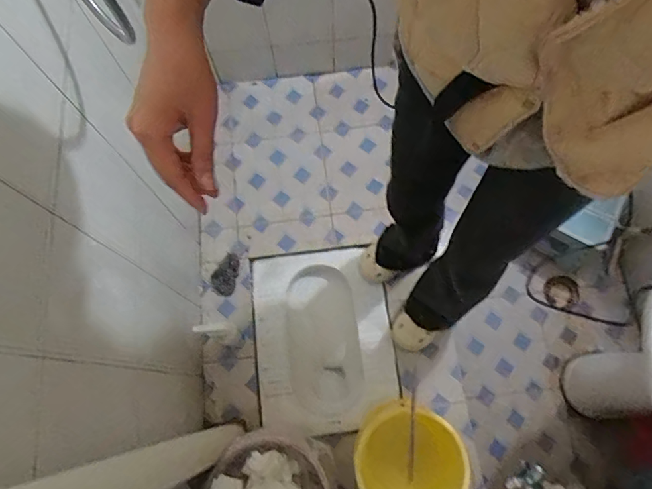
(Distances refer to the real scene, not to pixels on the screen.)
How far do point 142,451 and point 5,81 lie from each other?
0.560 metres

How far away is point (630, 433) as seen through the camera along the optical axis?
125.7 cm

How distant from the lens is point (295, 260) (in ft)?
4.401

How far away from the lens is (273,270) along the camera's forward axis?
133.0 cm

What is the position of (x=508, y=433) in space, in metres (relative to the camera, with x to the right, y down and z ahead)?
(0.515, 0.532, 1.299)

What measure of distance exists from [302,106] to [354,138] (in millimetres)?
211

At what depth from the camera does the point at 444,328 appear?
1229 mm

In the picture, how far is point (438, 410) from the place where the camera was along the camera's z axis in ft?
3.996

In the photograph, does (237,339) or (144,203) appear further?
(237,339)

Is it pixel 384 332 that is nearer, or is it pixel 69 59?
pixel 69 59

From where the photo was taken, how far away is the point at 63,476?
48.8 centimetres

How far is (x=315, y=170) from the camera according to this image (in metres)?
1.440

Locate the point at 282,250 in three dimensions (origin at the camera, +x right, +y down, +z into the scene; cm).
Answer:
(-12.7, 1.7, 135.1)

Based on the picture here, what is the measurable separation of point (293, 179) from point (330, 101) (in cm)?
28.9

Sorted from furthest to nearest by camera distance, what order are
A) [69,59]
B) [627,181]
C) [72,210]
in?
[69,59] → [72,210] → [627,181]

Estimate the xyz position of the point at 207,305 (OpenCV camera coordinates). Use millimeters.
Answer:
(-334, 172, 1294)

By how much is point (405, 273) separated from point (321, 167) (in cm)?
42.7

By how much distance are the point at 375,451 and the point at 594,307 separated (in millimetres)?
821

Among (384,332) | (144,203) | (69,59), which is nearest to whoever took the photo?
(69,59)

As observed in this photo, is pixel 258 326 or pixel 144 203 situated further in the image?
pixel 258 326

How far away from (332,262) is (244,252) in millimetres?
259

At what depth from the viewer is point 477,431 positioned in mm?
1297

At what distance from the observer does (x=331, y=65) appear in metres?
1.450
